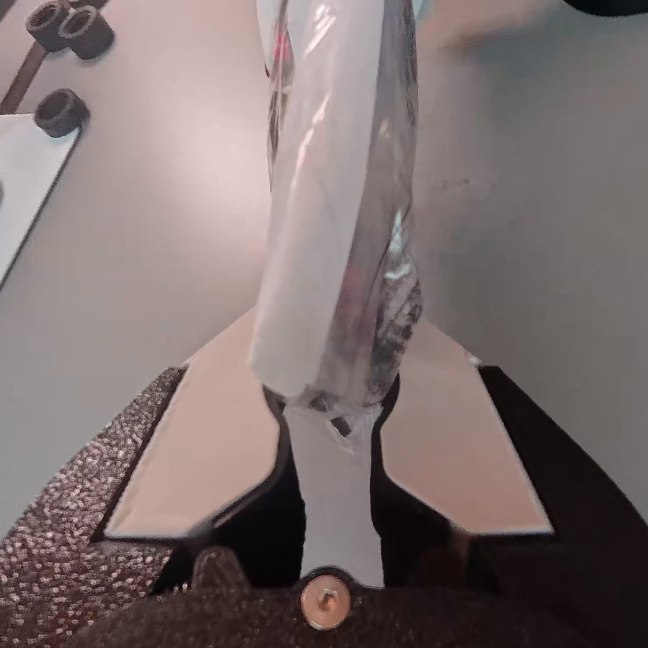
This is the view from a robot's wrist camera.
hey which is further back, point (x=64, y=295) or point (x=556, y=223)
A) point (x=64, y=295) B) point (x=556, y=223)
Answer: A
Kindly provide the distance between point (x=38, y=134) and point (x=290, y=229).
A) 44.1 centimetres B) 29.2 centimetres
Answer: A
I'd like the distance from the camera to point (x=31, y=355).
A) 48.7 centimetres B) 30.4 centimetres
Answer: B
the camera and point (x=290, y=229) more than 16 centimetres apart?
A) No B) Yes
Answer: A
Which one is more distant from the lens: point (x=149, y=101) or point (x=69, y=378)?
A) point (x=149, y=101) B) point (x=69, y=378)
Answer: A
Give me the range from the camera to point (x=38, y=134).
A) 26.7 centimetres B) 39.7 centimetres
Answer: B
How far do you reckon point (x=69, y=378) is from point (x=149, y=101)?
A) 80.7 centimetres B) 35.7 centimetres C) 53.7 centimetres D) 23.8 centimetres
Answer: D
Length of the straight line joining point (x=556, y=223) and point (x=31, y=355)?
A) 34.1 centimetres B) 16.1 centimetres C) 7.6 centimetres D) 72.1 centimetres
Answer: A
